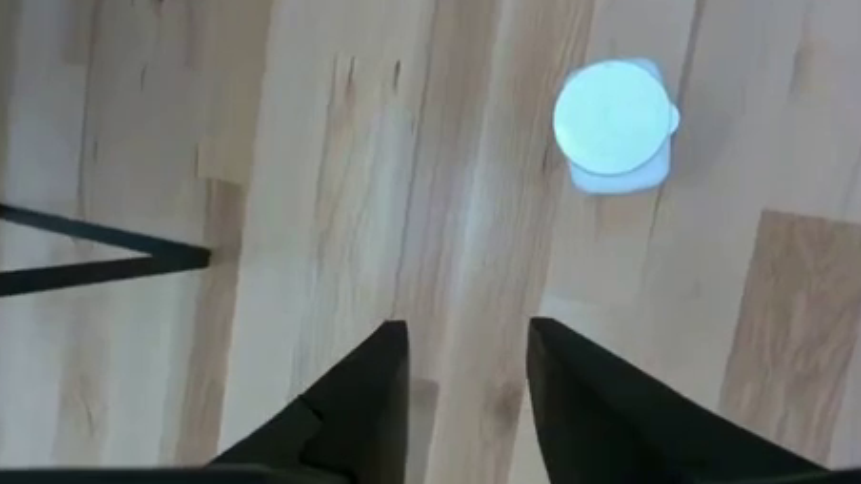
[request] Tell me how wide the white bottle near 618,113 is. I need it in centimeters.
[reply] 4.0cm
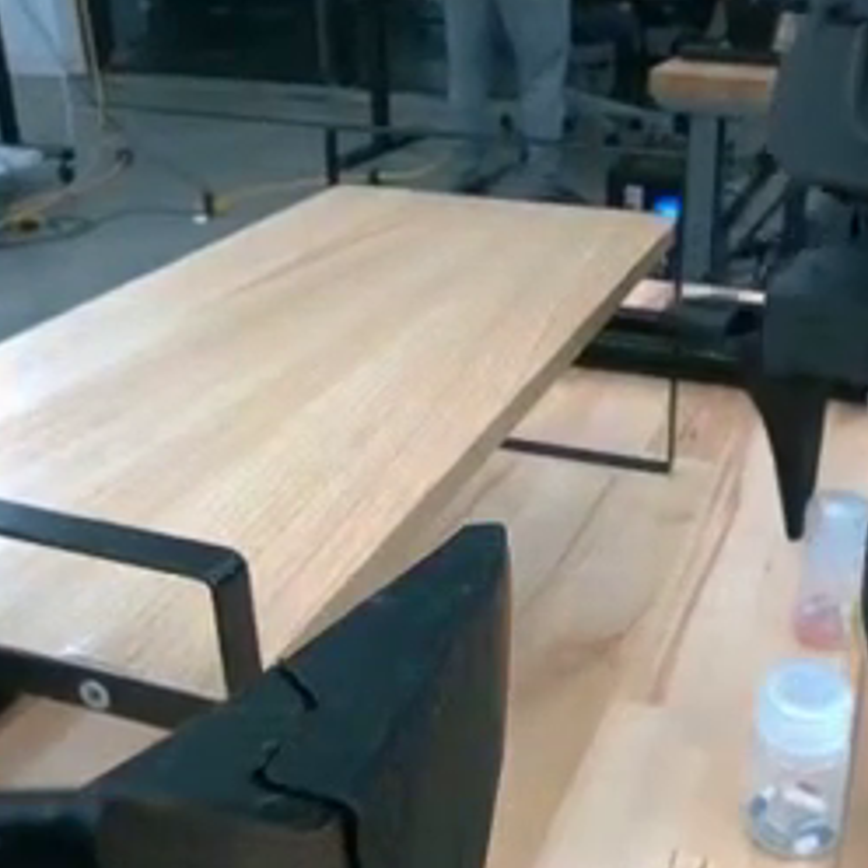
[request] Tell me how wide the translucent bottle near 806,708 is. I need it in centimeters.
[reply] 3.2cm
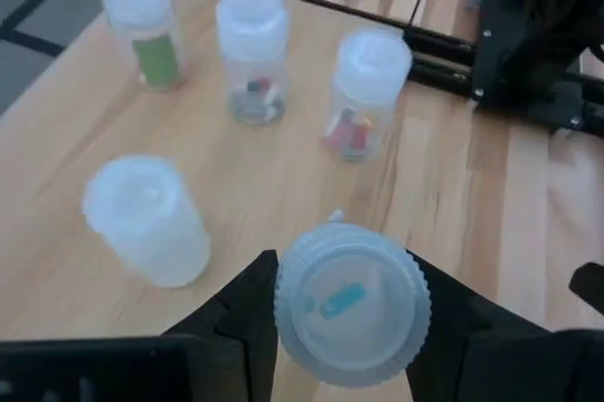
[request] Tell me how wide the small pale translucent bottle near 140,211 is. I need it in centimeters.
[reply] 3.2cm
